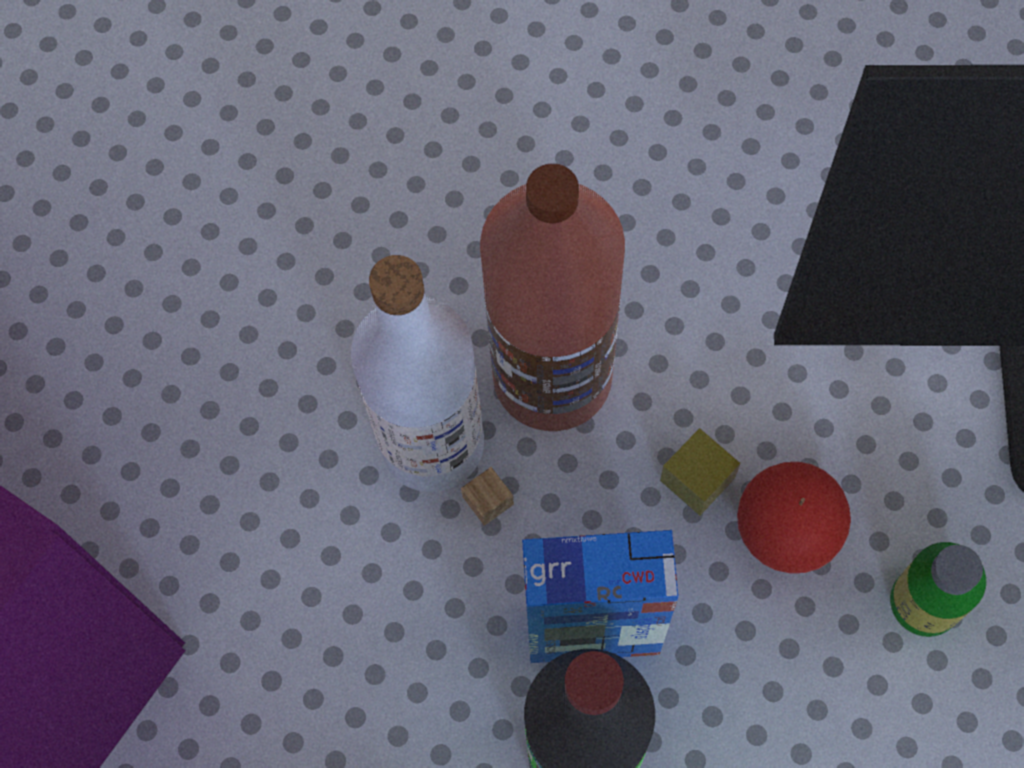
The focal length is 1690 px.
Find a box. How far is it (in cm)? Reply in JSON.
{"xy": [599, 593], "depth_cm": 99.6}
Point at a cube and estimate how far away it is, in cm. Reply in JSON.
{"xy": [487, 496], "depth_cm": 118.6}
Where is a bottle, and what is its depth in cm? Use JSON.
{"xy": [418, 380], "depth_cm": 102.2}
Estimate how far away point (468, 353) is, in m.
1.05
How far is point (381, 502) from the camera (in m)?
1.21
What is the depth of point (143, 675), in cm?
112.9
